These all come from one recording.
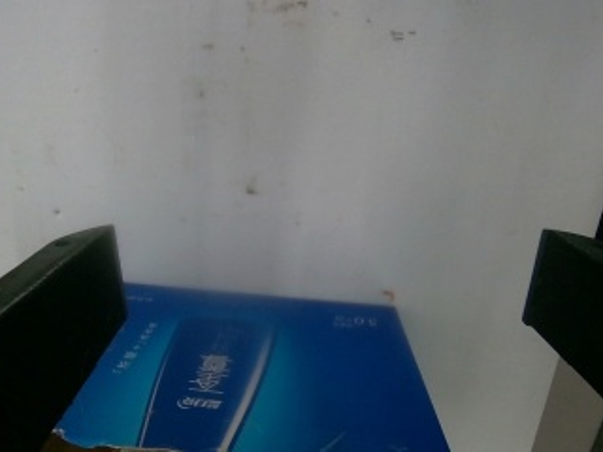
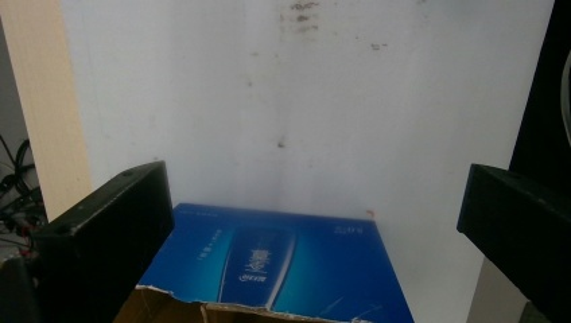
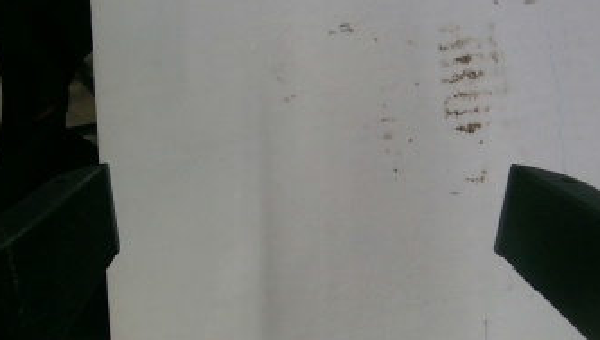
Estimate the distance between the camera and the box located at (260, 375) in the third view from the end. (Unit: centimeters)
It's about 22.8cm away.
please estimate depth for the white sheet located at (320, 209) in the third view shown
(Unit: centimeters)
24.9cm, roughly.
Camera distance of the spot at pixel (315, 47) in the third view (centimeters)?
Roughly 24.9cm from the viewpoint.
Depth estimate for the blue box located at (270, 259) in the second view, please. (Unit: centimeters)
26.3cm.
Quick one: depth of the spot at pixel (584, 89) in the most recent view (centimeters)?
26.9cm.
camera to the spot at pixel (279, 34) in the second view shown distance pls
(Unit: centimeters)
30.0cm from the camera.
